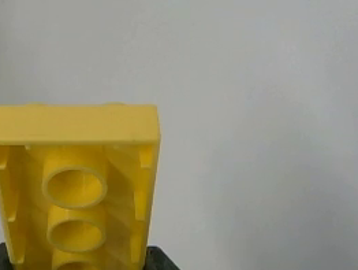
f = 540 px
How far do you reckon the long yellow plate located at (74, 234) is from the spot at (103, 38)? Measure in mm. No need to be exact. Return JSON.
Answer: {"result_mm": 400}
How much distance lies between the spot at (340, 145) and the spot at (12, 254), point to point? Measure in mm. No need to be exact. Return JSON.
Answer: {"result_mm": 281}
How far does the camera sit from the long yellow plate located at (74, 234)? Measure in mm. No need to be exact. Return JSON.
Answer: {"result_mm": 116}
